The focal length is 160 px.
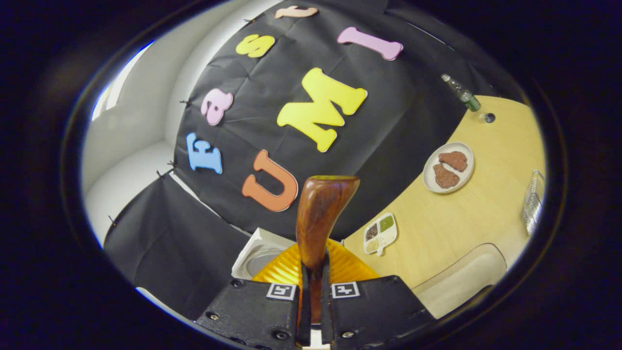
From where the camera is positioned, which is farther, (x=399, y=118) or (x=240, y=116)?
(x=240, y=116)

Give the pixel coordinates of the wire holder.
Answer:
[532,199]

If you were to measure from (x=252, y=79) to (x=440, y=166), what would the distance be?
908mm

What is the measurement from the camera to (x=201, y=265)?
57.2 cm

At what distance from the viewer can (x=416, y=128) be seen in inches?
19.69

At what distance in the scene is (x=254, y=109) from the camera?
0.650 m

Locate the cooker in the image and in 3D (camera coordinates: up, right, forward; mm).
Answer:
[255,255], at (-180, -114, 269)

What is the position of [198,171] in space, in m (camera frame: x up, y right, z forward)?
(0.048, -0.737, 0.825)

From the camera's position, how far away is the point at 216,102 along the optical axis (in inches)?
25.50

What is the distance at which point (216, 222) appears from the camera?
814 mm

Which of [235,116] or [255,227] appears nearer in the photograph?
[235,116]

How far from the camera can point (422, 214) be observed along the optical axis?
15.54 inches

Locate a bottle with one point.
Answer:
(461, 95)

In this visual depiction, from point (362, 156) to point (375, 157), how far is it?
0.054 meters

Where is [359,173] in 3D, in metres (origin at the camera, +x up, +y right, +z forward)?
(0.022, 0.202, 0.639)

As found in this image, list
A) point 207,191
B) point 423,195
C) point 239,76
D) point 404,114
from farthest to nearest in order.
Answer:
point 207,191 > point 239,76 > point 404,114 > point 423,195

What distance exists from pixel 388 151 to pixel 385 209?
285 millimetres

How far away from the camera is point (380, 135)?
1.844ft

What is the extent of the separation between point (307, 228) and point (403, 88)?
682 millimetres

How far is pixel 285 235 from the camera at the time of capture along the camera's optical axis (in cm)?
86.5
